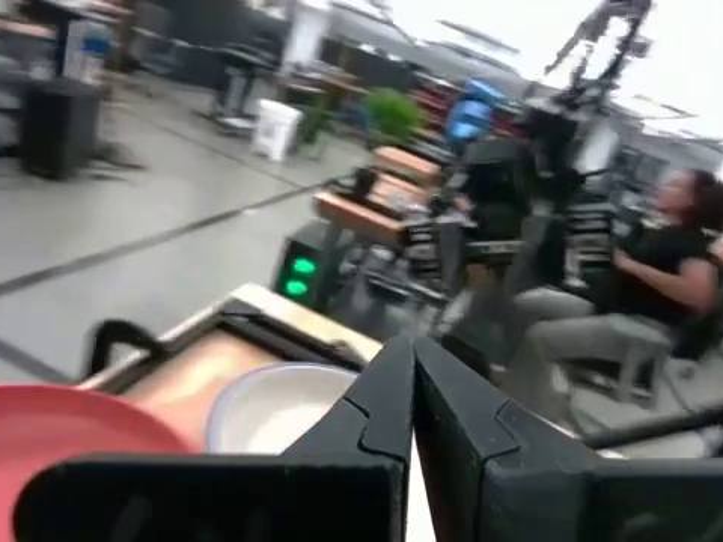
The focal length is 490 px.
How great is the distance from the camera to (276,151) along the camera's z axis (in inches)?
209.20

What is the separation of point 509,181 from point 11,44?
388.0cm

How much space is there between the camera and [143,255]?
2.732 m

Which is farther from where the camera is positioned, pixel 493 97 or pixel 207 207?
pixel 207 207

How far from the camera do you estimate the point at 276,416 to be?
401mm

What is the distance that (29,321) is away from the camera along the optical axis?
1945 mm

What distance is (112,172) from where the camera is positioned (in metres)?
3.643

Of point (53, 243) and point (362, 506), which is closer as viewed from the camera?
point (362, 506)

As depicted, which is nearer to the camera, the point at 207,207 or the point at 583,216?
the point at 583,216

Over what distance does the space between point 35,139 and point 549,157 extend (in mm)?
3540

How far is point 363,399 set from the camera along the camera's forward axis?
0.239 feet

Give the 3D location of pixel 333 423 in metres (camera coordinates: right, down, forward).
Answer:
(-0.004, 0.021, 0.066)

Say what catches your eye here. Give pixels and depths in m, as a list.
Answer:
- table (208,377): 0.661 m

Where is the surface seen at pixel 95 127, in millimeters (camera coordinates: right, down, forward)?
(-1840, -997, 3405)

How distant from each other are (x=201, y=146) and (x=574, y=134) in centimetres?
510.9

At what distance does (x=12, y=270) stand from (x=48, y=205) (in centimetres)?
80.0

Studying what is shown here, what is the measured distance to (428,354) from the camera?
94 mm

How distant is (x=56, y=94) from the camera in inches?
118.65
